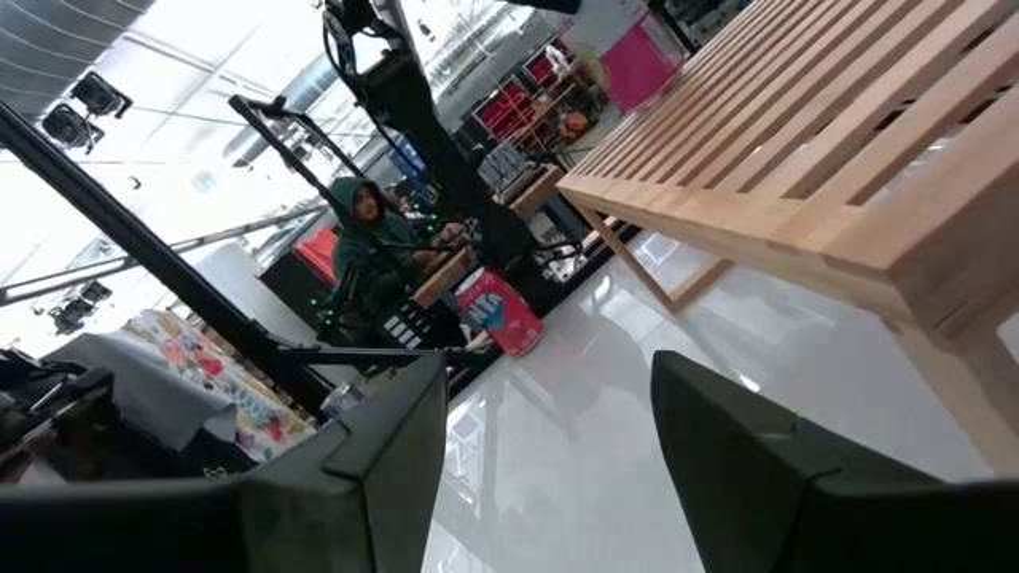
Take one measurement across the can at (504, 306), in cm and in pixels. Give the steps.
Physical size ≈ 6.6 cm
Edge pixels: (485, 327), (518, 293)
Size in pixels = √((518 − 485)² + (327 − 293)²) = 47 px
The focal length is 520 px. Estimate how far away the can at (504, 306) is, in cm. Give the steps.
Distance from the camera = focal length × physical size / size in pixels = 520 × 6.6 / 47 = 73.0 cm
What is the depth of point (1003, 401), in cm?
11.0
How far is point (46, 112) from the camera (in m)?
2.945
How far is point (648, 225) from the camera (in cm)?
25.8
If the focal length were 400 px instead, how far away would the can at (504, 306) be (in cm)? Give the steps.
Distance from the camera = focal length × physical size / size in pixels = 400 × 6.6 / 47 = 56.2 cm
